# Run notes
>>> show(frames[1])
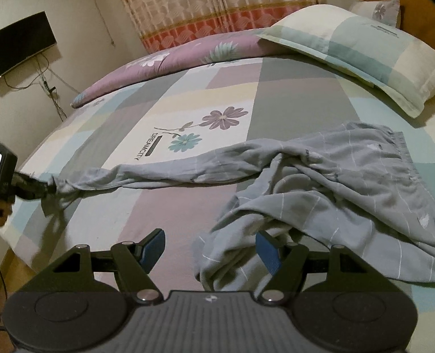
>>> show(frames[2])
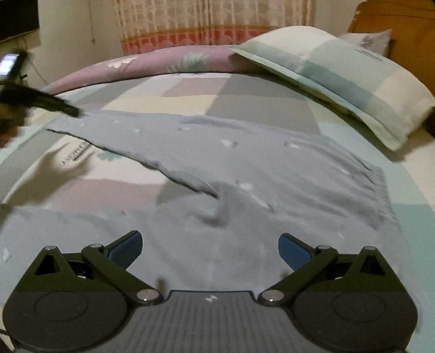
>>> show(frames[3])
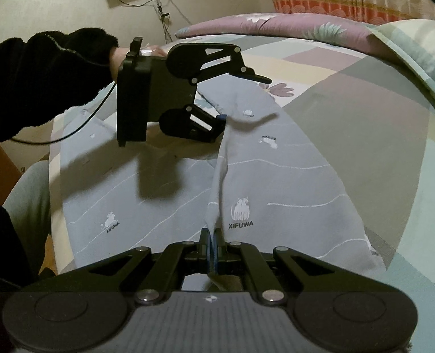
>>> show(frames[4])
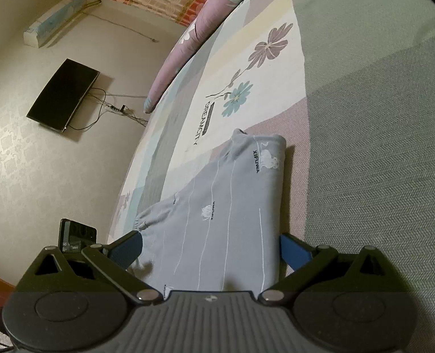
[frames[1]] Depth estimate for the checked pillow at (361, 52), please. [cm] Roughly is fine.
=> approximately 40 centimetres
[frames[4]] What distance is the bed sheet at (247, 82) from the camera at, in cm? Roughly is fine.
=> approximately 31 centimetres
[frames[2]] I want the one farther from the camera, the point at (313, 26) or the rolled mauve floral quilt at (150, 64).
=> the point at (313, 26)
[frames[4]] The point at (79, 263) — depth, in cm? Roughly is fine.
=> approximately 7 centimetres
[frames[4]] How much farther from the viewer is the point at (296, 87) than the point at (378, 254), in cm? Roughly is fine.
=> approximately 14 centimetres
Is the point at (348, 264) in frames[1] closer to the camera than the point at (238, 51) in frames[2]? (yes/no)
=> yes
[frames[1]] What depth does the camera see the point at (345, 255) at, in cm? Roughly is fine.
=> approximately 7 centimetres
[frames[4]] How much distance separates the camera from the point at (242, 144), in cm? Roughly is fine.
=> approximately 21 centimetres
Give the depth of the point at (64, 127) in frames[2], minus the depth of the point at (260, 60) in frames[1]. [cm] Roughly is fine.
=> -28 centimetres
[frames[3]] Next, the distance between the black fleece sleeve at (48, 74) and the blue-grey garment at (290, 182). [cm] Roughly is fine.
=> approximately 35 centimetres
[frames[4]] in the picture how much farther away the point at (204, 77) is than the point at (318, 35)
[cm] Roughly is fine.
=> approximately 35 centimetres
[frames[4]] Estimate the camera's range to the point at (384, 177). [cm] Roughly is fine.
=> approximately 9 centimetres
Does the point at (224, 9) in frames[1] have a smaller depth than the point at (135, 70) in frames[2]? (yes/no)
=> no
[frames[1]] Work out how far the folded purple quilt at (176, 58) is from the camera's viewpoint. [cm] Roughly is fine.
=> approximately 90 centimetres
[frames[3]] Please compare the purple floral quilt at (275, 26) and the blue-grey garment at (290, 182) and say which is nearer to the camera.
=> the blue-grey garment
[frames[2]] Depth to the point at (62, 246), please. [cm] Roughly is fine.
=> approximately 19 centimetres
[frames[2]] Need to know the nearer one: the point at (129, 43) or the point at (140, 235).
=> the point at (140, 235)
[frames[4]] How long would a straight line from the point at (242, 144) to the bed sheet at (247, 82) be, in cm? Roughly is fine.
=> approximately 15 centimetres
